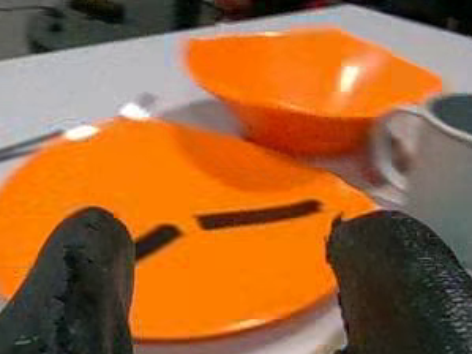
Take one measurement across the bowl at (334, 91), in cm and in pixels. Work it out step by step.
Actual size ≈ 16.9 cm
Edge pixels: (209, 91), (436, 91)
Size in the image = 436 - 209 = 227 px
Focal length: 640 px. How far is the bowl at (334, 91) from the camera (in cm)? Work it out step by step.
Distance = focal length * actual size / size in the image = 640 * 16.9 / 227 = 47.6 cm
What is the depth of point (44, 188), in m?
0.401
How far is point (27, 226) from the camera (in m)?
0.367
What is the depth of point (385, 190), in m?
0.428
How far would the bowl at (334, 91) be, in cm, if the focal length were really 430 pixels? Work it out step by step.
Distance = focal length * actual size / size in the image = 430 * 16.9 / 227 = 32.0 cm
